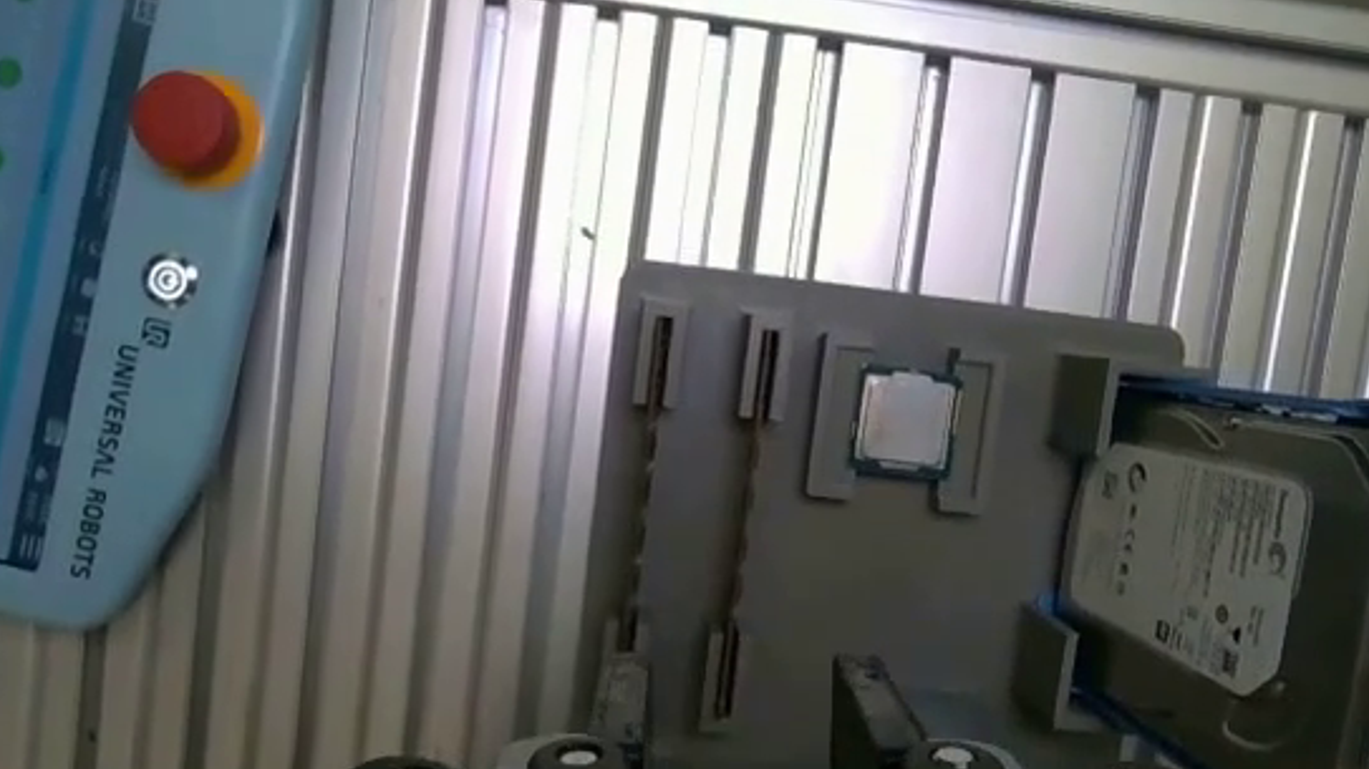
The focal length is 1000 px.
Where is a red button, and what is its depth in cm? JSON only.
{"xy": [182, 119], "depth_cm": 29.8}
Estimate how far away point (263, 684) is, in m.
0.37
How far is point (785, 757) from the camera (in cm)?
36.7
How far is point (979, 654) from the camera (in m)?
0.37
